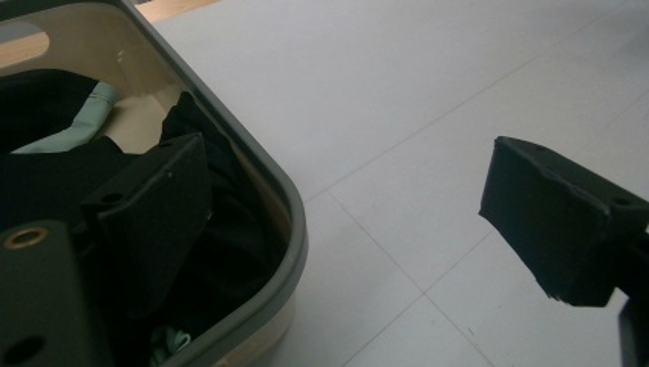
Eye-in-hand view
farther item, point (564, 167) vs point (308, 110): point (308, 110)
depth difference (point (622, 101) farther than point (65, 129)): 5.6 centimeters
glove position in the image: not in this picture
